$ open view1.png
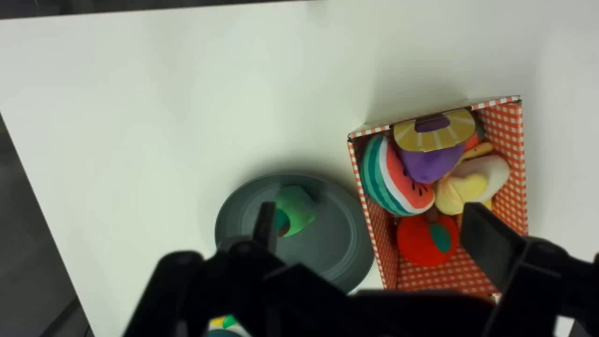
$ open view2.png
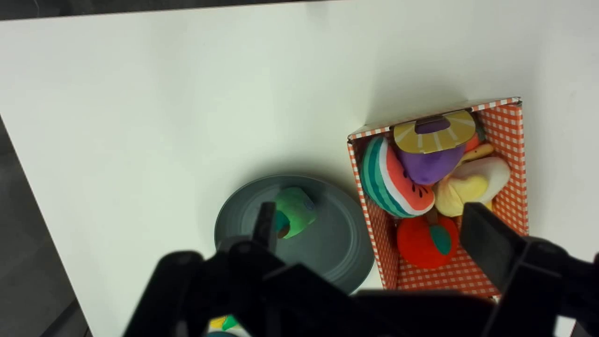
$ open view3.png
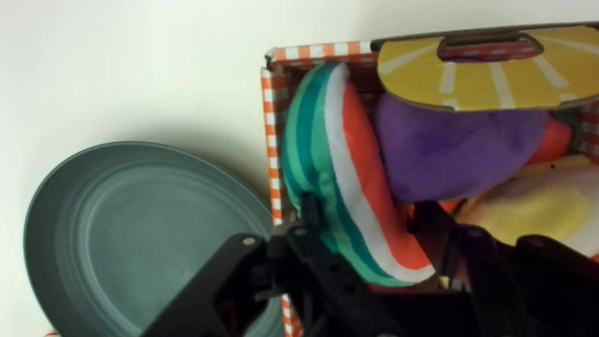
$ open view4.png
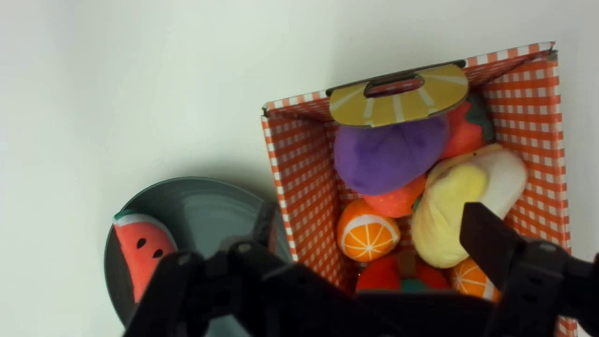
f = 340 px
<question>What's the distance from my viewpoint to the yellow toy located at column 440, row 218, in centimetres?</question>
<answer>Depth: 24.4 cm.</answer>
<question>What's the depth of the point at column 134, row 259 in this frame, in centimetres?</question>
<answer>It's about 34.6 cm away.</answer>
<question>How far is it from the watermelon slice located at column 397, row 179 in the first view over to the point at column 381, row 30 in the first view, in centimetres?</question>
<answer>Just about 19.4 cm.</answer>
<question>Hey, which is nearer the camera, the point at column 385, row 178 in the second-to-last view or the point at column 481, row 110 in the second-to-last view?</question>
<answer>The point at column 481, row 110 in the second-to-last view is nearer the lens.</answer>
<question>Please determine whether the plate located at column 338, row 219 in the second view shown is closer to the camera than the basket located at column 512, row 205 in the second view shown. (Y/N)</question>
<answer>N</answer>
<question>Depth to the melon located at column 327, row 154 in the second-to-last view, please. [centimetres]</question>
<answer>I'd say 13.6 cm.</answer>
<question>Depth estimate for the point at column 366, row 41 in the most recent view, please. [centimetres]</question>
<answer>Its depth is about 30.8 cm.</answer>
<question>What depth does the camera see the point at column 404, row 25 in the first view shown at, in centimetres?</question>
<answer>It's 42.6 cm away.</answer>
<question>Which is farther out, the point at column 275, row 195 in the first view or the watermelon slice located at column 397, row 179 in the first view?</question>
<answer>The point at column 275, row 195 in the first view.</answer>
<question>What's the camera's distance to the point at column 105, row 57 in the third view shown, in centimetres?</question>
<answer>Roughly 27.4 cm.</answer>
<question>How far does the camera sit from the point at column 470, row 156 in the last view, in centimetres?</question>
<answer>Roughly 24.6 cm.</answer>
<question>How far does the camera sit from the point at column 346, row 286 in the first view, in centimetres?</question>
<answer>Maybe 57.1 cm.</answer>
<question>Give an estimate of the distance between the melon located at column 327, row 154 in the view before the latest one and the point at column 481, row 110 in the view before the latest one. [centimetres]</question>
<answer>Just about 5.6 cm.</answer>
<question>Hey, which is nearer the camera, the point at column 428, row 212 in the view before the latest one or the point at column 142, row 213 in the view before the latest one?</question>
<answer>Should be the point at column 428, row 212 in the view before the latest one.</answer>
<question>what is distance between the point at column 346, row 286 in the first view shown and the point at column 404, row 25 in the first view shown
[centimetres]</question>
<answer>Roughly 40.4 cm in a straight line.</answer>
